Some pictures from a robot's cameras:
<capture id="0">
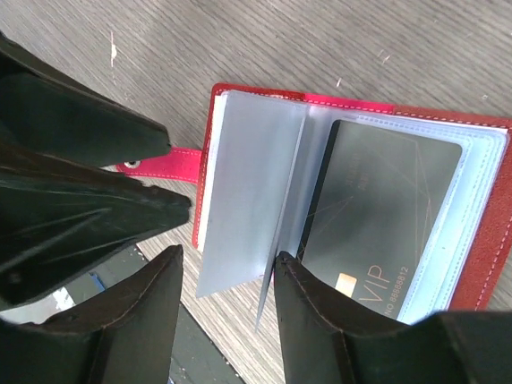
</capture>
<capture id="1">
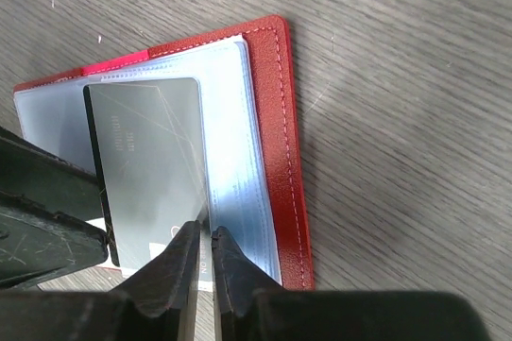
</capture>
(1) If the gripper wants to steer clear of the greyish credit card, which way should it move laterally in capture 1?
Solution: right
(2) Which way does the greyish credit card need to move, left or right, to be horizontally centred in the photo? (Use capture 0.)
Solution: left
